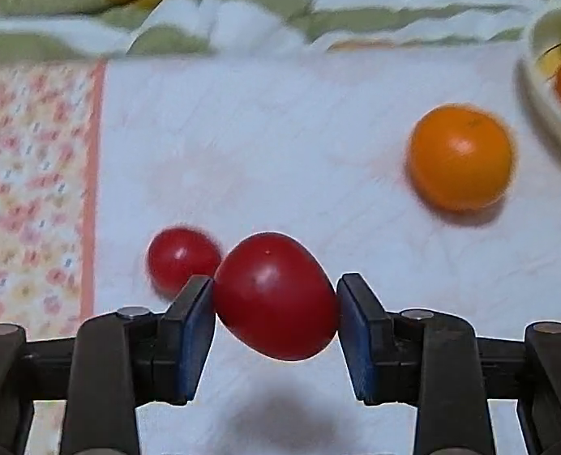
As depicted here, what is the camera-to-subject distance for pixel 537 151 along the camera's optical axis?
345mm

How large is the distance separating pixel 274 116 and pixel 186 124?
5.0 cm

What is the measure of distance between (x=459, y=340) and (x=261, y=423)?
15.2 cm

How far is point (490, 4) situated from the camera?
75.5 cm

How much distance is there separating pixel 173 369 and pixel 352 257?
188 millimetres

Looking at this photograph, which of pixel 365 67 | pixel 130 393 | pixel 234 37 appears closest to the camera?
pixel 130 393

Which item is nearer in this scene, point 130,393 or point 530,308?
point 130,393

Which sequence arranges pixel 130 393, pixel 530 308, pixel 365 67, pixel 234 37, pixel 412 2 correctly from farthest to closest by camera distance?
pixel 412 2 > pixel 234 37 > pixel 365 67 > pixel 530 308 > pixel 130 393

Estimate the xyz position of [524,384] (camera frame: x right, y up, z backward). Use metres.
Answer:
(0.043, -0.029, -0.099)

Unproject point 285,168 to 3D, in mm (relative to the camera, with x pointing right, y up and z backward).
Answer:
(3, 31, -316)

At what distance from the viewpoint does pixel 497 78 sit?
382mm

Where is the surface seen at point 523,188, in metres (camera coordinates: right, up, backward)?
(0.138, 0.020, -0.326)

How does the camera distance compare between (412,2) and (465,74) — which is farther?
(412,2)

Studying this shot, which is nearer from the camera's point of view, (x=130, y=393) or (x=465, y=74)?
(x=130, y=393)

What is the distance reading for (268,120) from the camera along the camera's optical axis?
1.101 feet

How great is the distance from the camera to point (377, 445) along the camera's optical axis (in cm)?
23.2

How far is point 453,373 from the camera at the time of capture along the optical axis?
0.09 metres

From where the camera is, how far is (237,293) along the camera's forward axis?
0.15 metres

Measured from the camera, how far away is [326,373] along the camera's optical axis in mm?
252

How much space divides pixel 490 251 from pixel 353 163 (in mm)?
87

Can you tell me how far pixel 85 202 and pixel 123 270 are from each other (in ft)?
0.14

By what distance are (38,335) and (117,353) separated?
0.555 feet

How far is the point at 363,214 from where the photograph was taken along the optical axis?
0.30 metres
